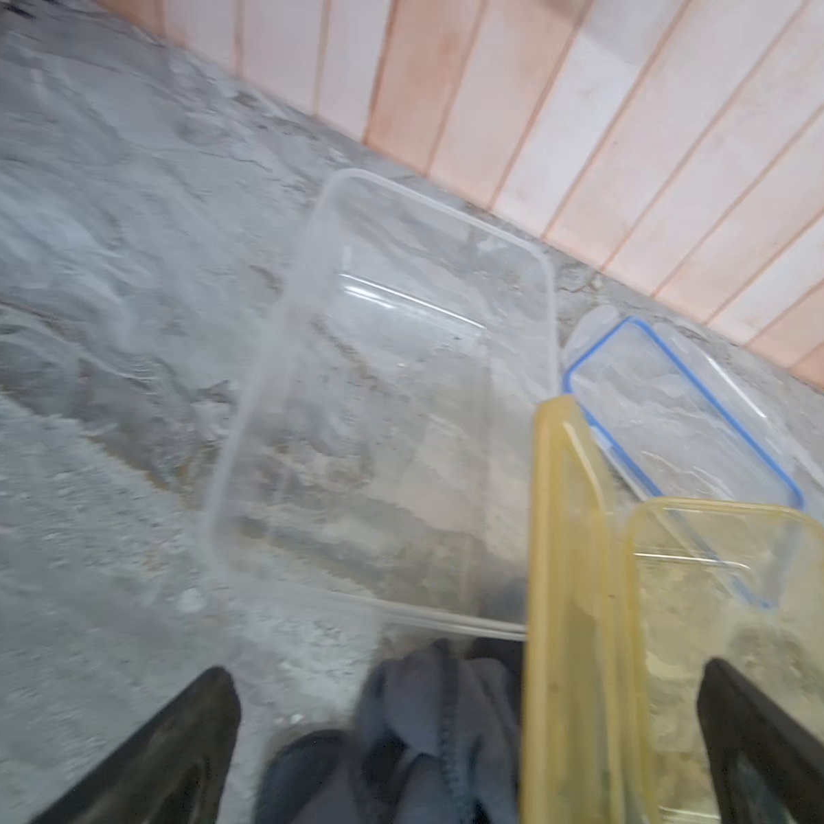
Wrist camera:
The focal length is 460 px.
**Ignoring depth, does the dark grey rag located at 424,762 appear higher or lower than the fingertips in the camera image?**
Lower.

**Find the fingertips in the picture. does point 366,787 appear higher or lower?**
Lower.

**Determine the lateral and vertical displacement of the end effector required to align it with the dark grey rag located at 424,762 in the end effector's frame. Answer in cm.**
Left 2 cm, then down 12 cm.

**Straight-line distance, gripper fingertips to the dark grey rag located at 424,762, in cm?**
About 13 cm.

